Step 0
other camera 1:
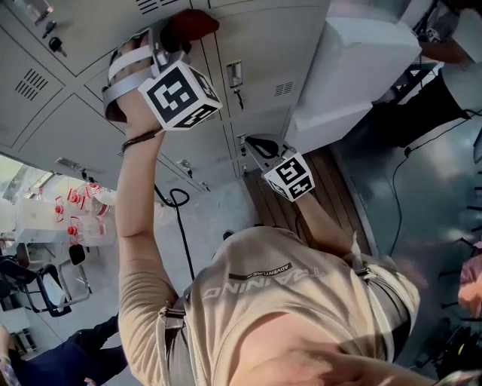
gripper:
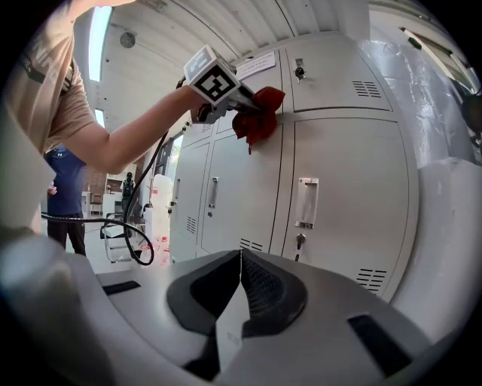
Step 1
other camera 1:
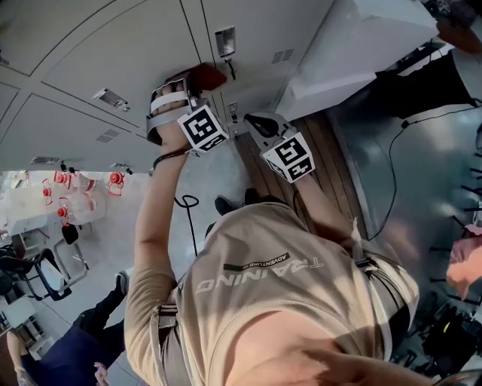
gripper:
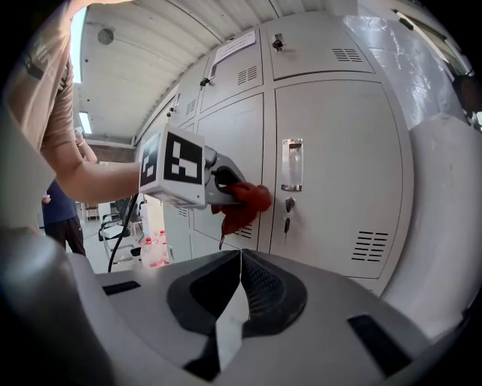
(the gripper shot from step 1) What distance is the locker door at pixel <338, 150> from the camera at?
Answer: 165 millimetres
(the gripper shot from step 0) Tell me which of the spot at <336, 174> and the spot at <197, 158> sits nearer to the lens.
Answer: The spot at <336, 174>
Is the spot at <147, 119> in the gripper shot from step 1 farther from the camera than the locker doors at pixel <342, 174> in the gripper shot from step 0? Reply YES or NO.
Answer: YES
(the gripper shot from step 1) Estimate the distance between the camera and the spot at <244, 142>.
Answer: 271 millimetres
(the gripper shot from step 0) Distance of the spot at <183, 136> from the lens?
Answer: 583 millimetres
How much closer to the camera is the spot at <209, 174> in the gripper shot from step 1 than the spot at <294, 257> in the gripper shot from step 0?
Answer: 43 millimetres
